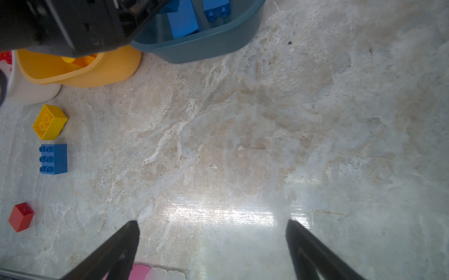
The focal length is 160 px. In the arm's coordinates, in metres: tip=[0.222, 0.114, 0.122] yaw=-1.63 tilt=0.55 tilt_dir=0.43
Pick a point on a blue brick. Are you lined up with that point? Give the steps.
Blue brick: pixel (183, 21)
Going straight down, the gripper lands at: (235, 183)
Gap right in the picture: about -0.053 m
Gap up in the picture: about 0.177 m
Picture right, in the arm's axes = (cos(yaw), sin(yaw)) = (cos(-1.63), sin(-1.63)) = (-0.059, -0.998)
Picture up, in the arm's axes = (-sin(yaw), cos(yaw)) = (0.998, -0.059)
Move = gap right * picture right + gap up * picture up = -0.053 * (-0.059, -0.998) + 0.177 * (0.998, -0.059) = (0.180, 0.042) m
Target = tip + move = (0.222, 0.114) + (0.180, 0.042) = (0.402, 0.156) m
Distance to move = sqrt(0.180^2 + 0.042^2) = 0.185 m
Lined up (within 0.02 m)? 0.185 >= 0.02, so no
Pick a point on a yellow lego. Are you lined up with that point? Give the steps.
Yellow lego: pixel (52, 119)
Going straight down, the gripper lands at: (235, 183)
Gap right in the picture: about -0.303 m
Gap up in the picture: about 0.086 m
Picture right, in the arm's axes = (cos(yaw), sin(yaw)) = (cos(-1.63), sin(-1.63)) = (-0.059, -0.998)
Picture up, in the arm's axes = (-sin(yaw), cos(yaw)) = (0.998, -0.059)
Move = gap right * picture right + gap up * picture up = -0.303 * (-0.059, -0.998) + 0.086 * (0.998, -0.059) = (0.104, 0.297) m
Target = tip + move = (0.222, 0.114) + (0.104, 0.297) = (0.326, 0.411) m
Distance to move = sqrt(0.104^2 + 0.297^2) = 0.315 m
Lined up (within 0.02 m)? 0.315 >= 0.02, so no
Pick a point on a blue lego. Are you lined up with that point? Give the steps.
Blue lego: pixel (53, 153)
Going straight down, the gripper lands at: (235, 183)
Gap right in the picture: about -0.298 m
Gap up in the picture: about 0.032 m
Picture right, in the arm's axes = (cos(yaw), sin(yaw)) = (cos(-1.63), sin(-1.63)) = (-0.059, -0.998)
Picture up, in the arm's axes = (-sin(yaw), cos(yaw)) = (0.998, -0.059)
Move = gap right * picture right + gap up * picture up = -0.298 * (-0.059, -0.998) + 0.032 * (0.998, -0.059) = (0.050, 0.296) m
Target = tip + move = (0.222, 0.114) + (0.050, 0.296) = (0.272, 0.410) m
Distance to move = sqrt(0.050^2 + 0.296^2) = 0.300 m
Lined up (within 0.02 m)? 0.300 >= 0.02, so no
